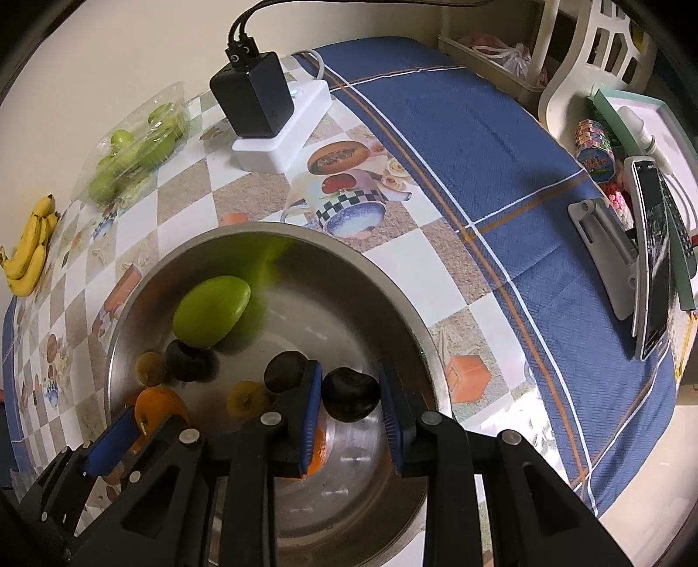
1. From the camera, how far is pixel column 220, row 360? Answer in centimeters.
About 16.0 centimeters from the camera.
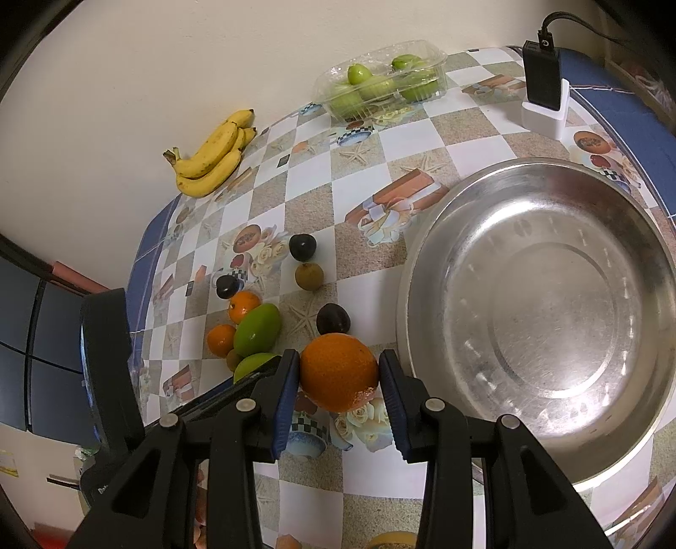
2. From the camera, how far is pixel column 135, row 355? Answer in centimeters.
About 41.9 centimeters from the camera.
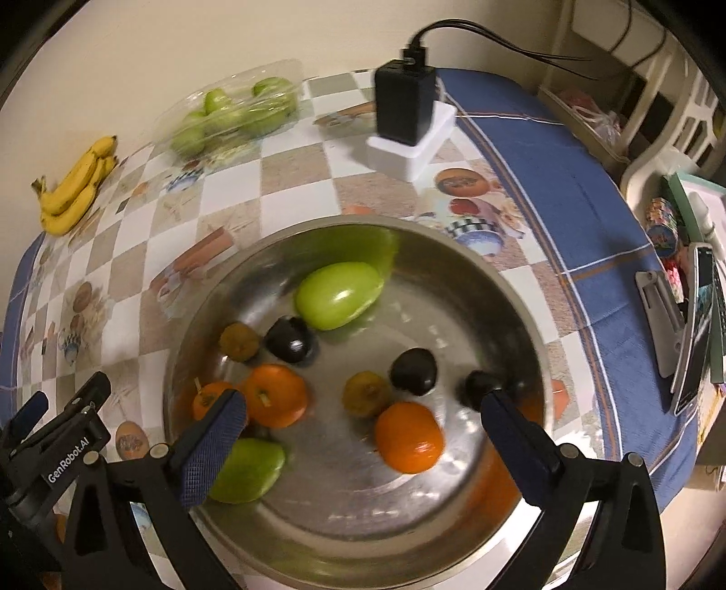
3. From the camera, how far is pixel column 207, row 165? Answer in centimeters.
About 24.7 centimeters from the camera.
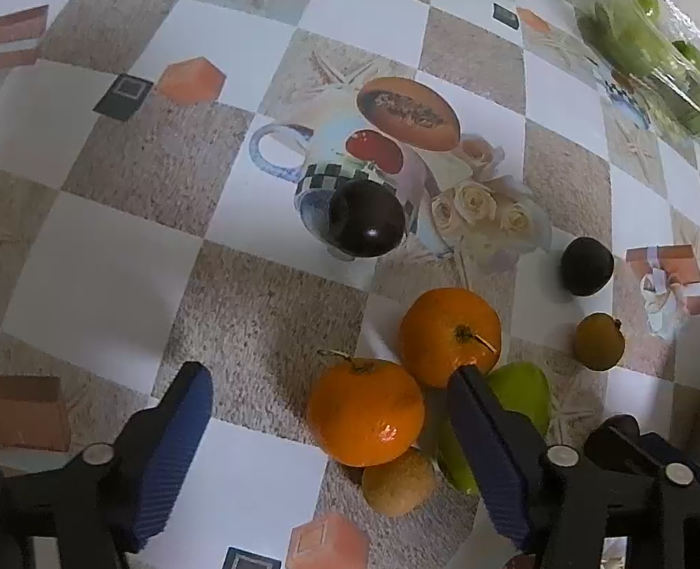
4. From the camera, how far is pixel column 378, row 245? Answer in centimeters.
About 15.5 centimeters from the camera.
